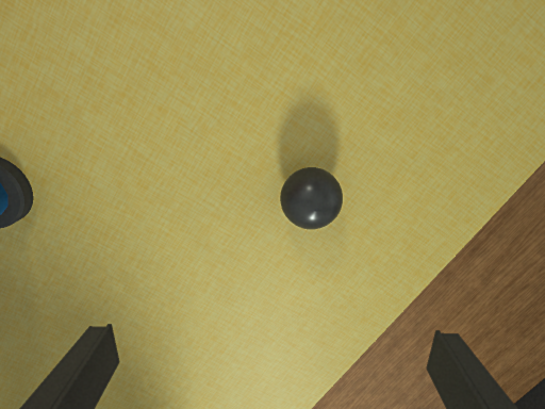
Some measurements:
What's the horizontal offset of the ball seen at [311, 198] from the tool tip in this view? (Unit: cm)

Maybe 3.8 centimetres right.

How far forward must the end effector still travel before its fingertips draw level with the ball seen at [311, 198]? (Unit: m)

Something like 0.264 metres.

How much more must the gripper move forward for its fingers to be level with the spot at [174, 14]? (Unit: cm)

Approximately 33.2 centimetres.

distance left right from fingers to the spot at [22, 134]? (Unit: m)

Just about 0.298 metres left.

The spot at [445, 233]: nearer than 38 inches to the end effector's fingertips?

yep

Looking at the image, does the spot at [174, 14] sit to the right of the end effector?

nope

